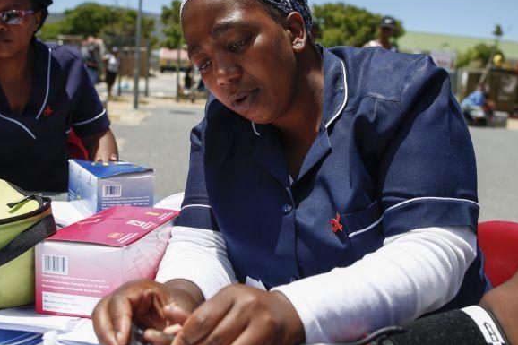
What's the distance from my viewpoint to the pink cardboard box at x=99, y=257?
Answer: About 924 millimeters.
